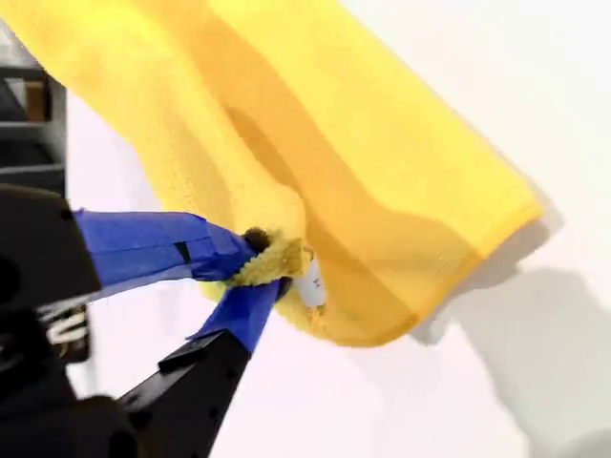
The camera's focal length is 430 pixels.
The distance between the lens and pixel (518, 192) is 6.3 in.
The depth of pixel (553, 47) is 5.9 in.
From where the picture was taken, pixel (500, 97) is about 6.6 in away.
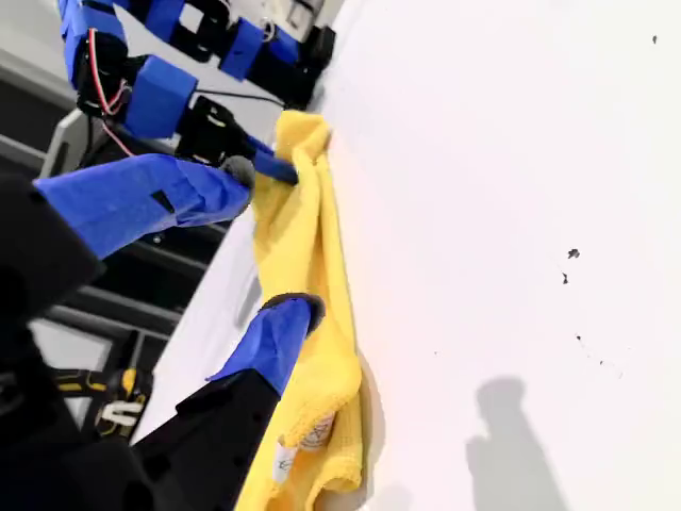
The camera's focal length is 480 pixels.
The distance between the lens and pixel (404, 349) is 8.6 in.
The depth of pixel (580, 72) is 7.4 in.
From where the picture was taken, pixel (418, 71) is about 13.0 in away.
